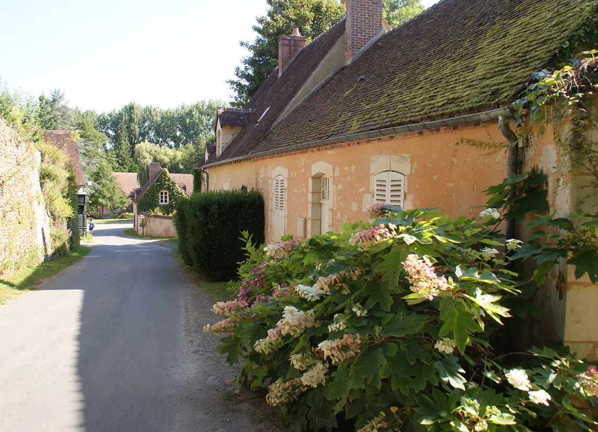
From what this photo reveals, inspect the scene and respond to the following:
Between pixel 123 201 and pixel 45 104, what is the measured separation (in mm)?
20732

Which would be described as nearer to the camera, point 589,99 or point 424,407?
point 424,407

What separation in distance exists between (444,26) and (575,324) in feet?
24.4

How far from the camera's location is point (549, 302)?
369cm

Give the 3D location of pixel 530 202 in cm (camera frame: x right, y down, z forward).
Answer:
(217, -13, 388)

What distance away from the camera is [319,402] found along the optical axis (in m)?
3.67

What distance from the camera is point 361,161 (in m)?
7.50

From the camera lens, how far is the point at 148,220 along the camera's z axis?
34.4 m

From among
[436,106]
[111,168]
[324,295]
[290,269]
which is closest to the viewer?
[324,295]

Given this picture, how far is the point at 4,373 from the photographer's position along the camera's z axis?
5691 mm

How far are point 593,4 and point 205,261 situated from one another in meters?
10.9

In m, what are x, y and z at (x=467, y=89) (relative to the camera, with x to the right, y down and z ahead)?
(2.22, -1.66, 5.43)

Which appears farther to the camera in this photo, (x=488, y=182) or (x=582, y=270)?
(x=488, y=182)

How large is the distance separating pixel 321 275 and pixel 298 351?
0.71 meters

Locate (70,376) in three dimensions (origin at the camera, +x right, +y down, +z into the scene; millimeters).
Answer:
(-3086, 2167, 5590)

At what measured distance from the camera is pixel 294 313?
3680 millimetres

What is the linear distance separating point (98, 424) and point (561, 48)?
632 cm

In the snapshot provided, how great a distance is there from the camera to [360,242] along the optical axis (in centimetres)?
314

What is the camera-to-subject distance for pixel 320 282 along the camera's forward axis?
3.44m

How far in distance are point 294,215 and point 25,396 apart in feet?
22.8

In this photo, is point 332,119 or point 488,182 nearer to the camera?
point 488,182

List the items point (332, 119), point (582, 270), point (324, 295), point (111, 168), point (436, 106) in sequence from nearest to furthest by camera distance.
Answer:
1. point (582, 270)
2. point (324, 295)
3. point (436, 106)
4. point (332, 119)
5. point (111, 168)

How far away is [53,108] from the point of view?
38.5m
